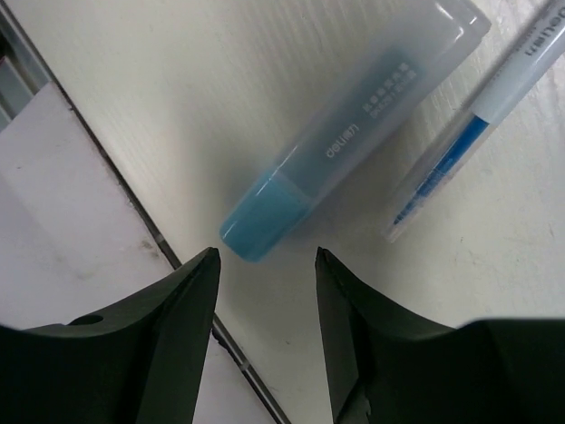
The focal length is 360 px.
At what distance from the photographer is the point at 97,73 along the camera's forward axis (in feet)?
0.51

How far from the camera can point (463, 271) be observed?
13.4 centimetres

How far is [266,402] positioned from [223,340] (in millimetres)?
54

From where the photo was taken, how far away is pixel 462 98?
108 millimetres

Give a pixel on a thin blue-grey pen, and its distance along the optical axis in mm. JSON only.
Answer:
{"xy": [482, 122], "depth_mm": 109}

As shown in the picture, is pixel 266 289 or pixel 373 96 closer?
pixel 373 96

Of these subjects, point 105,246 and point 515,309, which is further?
point 105,246

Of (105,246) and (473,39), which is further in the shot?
(105,246)

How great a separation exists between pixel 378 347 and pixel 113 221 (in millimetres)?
178

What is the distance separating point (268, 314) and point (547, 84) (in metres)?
0.15

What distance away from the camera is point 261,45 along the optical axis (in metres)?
0.12

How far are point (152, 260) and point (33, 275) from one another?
5.31 inches

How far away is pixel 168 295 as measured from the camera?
0.303ft

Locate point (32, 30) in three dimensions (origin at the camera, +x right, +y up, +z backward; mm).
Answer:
(-112, 81, -159)

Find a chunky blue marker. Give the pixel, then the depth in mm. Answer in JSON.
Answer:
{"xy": [345, 139], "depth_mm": 119}

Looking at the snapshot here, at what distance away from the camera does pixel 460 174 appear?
0.12 m

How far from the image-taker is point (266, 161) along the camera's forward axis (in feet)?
0.48

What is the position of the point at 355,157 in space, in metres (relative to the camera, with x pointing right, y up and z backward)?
(0.025, 0.018, -0.120)

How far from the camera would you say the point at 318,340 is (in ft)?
0.60
